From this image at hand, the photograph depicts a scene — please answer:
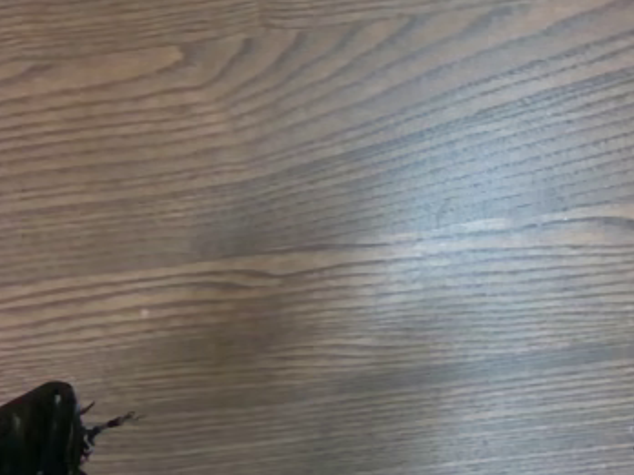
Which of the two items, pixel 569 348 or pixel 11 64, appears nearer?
pixel 569 348

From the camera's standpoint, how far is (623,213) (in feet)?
1.005

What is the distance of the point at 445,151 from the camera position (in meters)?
0.317

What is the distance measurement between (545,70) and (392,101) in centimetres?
8.7

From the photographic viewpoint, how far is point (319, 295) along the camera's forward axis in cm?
32.1

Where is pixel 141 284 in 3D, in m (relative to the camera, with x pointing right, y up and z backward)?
(-0.094, -0.025, -0.330)

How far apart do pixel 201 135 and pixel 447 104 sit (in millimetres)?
137

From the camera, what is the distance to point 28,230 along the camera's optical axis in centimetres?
33.8

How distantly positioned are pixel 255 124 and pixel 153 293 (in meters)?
0.107

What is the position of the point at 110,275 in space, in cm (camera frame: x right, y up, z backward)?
(-11.0, -2.0, -33.2)

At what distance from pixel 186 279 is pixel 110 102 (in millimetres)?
108

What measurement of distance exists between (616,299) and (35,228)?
0.317 meters

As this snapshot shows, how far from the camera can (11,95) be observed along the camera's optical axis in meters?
0.344

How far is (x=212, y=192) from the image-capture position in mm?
329

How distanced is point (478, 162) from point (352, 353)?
12.3 cm

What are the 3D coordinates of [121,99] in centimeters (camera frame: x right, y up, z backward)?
(-10.8, 7.7, -33.7)

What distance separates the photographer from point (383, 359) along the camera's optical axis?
31.6 cm

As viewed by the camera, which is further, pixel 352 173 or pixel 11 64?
pixel 11 64

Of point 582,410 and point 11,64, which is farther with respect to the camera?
point 11,64

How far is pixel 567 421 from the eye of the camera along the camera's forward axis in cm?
30.5

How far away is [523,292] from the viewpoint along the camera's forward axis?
0.310 meters
